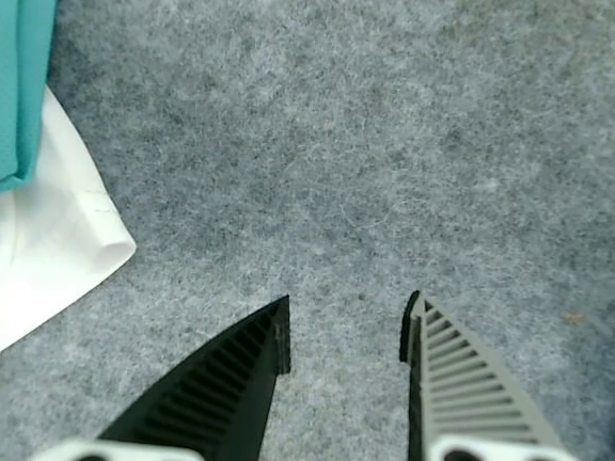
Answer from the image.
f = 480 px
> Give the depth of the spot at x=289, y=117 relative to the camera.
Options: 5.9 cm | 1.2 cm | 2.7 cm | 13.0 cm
13.0 cm
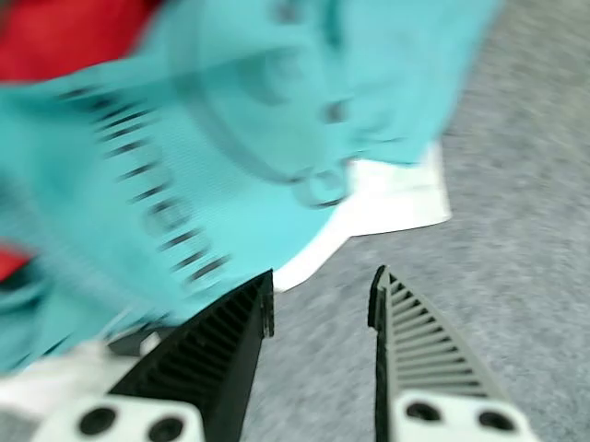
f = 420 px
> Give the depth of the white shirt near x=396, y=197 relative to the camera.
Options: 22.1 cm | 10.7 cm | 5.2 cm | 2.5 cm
22.1 cm
